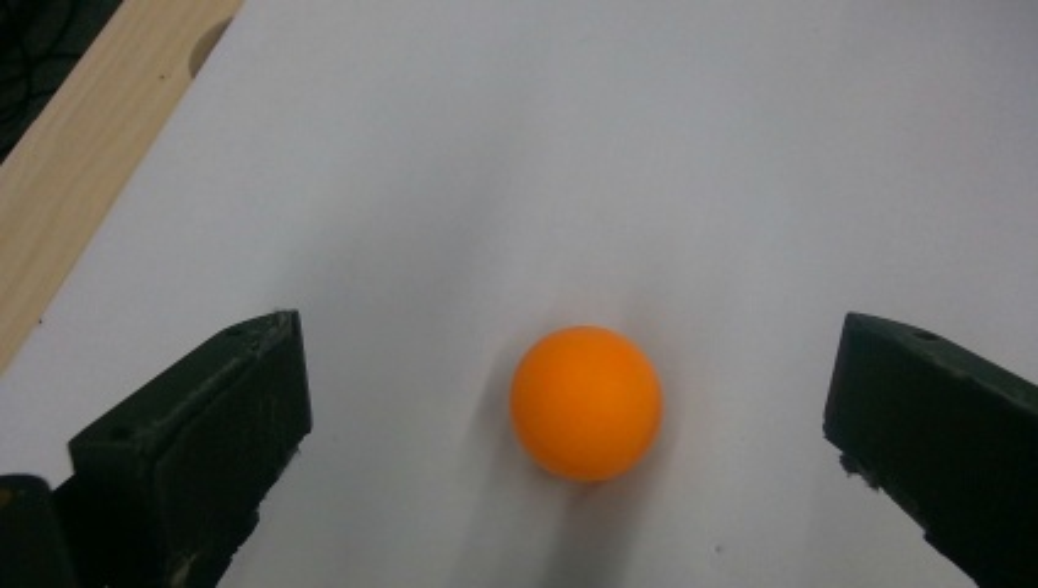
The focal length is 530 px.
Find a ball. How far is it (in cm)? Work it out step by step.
Location: (586, 403)
Edges: (586, 327), (586, 481)
Apparent size = 481 - 327 = 154 px
True size ≈ 3.9 cm
Distance = focal length × true size / apparent size = 530 × 3.9 / 154 = 13.4 cm
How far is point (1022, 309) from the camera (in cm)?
15.9
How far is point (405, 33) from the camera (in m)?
0.226
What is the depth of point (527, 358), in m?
0.138
